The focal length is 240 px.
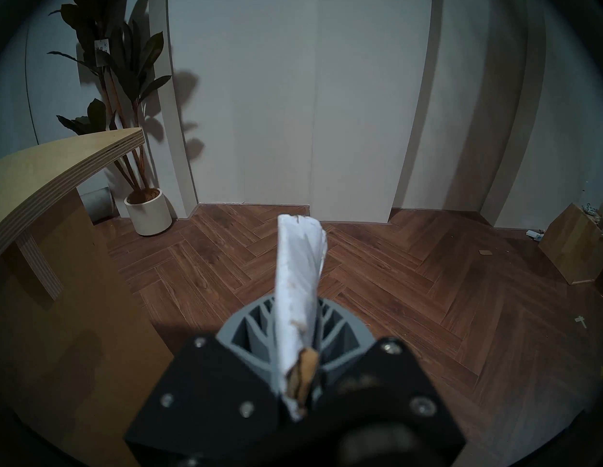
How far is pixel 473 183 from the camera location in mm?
1507

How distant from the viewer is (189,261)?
113.3 centimetres

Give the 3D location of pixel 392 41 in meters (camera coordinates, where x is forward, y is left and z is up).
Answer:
(0.918, -0.410, 0.858)

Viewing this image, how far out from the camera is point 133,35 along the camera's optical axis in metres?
0.809

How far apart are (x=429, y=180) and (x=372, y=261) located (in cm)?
76.9

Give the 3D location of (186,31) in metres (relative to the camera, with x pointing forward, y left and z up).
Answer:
(1.015, 0.596, 1.058)

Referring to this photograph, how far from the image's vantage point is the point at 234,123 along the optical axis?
131.0 cm

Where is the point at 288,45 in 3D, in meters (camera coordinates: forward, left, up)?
(1.077, 0.064, 0.951)

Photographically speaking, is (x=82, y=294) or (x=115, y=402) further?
(x=115, y=402)

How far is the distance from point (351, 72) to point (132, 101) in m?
1.060

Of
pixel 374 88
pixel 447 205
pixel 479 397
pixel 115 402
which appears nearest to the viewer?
pixel 115 402

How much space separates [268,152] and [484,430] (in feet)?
5.270

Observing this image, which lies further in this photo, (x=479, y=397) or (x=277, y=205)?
(x=277, y=205)

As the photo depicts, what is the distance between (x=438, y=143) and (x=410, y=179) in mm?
275

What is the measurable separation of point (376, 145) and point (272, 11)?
2.804 ft

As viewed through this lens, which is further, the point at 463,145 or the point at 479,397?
the point at 463,145

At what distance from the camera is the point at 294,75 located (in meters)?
1.164

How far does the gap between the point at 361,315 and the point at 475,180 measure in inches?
51.73

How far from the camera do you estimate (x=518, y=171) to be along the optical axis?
4.077ft

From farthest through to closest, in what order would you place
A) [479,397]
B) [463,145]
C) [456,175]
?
[456,175]
[463,145]
[479,397]

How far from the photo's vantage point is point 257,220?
57.11 inches

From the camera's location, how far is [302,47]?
3.544ft

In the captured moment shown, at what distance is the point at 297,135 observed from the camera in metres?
1.347
